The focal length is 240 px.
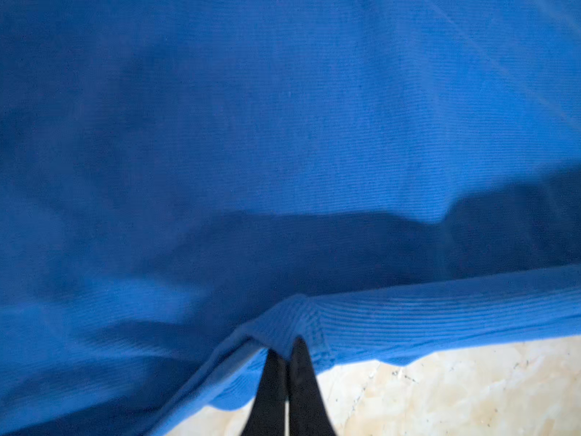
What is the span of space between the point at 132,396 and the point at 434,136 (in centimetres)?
20.8

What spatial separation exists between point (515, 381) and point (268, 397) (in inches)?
9.63

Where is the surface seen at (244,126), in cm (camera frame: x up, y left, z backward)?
(4.3, 2.3, -12.2)

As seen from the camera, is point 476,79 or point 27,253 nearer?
point 27,253

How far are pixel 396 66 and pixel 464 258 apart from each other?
0.377ft

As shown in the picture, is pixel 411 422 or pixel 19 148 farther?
pixel 411 422

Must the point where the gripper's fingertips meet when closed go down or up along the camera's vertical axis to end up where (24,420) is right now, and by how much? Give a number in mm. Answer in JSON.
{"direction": "down", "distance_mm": 43}

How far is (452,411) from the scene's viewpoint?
0.633 feet

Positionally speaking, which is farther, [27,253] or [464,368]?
[464,368]

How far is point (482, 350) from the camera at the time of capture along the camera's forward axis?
189 mm

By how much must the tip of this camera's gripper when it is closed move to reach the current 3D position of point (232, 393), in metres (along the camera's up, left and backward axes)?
(-0.042, 0.030, -0.043)

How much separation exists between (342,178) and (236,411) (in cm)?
14.7

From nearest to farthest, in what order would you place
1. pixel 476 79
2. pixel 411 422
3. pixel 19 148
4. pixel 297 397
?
1. pixel 297 397
2. pixel 19 148
3. pixel 476 79
4. pixel 411 422

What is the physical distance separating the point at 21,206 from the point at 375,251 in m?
0.173

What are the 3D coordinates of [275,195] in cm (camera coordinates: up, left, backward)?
(1.1, 0.8, -12.8)

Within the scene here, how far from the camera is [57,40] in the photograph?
0.340ft

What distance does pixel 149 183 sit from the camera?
0.385 ft

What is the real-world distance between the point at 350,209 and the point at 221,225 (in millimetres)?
69

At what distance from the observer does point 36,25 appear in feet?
0.333

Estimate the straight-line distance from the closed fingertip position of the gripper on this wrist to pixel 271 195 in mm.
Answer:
70

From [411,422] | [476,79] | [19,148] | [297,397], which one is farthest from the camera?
[411,422]

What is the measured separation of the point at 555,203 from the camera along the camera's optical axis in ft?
0.530

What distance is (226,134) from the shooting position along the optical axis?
12.1 cm

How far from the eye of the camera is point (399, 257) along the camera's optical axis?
14.4 centimetres

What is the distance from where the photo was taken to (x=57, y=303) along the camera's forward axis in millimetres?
113

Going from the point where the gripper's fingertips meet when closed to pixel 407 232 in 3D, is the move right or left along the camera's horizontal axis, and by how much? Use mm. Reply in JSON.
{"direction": "right", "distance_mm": 69}

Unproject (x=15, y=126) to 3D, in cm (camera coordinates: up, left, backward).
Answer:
(3.8, 12.1, -10.4)
